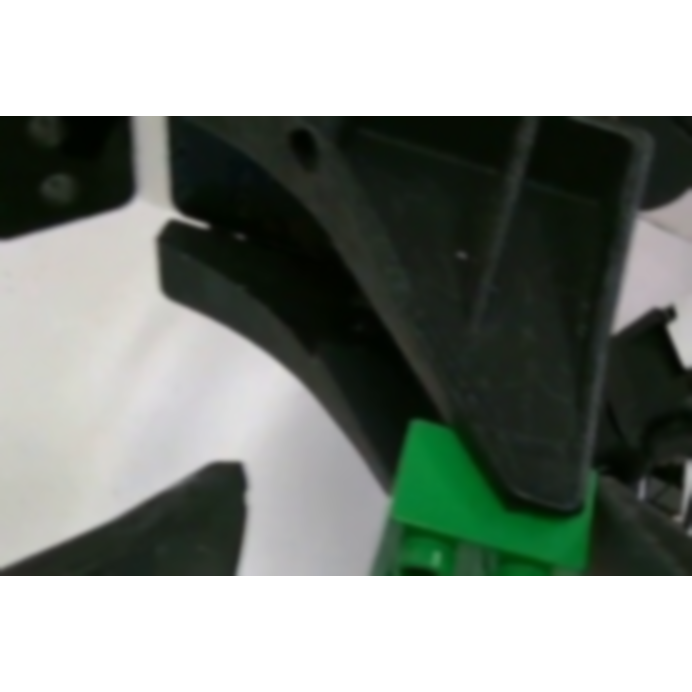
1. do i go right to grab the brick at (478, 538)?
Yes.
